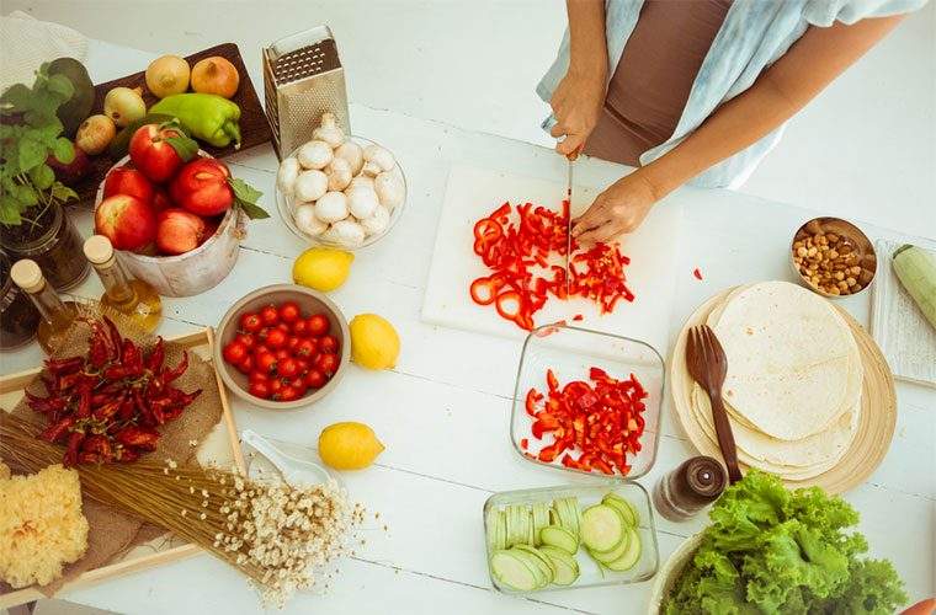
From the lens, the glass bowl of chopped red pepper at pixel (588, 401) is about 1.42 m away.
The camera is separated from the wooden fork by 1.40 m.
Seen from the camera, the glass bowl of sliced zucchini at pixel (570, 538) lies at a depth of 1.34 m.
